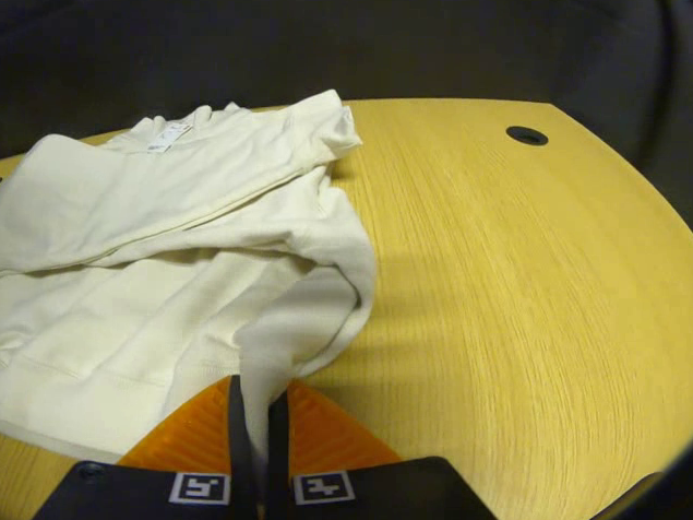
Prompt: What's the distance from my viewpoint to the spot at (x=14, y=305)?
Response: 18.1 centimetres

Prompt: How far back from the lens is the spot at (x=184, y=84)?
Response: 39.7 centimetres

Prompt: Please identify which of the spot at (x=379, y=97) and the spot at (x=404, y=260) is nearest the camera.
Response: the spot at (x=404, y=260)

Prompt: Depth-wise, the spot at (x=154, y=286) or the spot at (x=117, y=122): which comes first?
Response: the spot at (x=154, y=286)

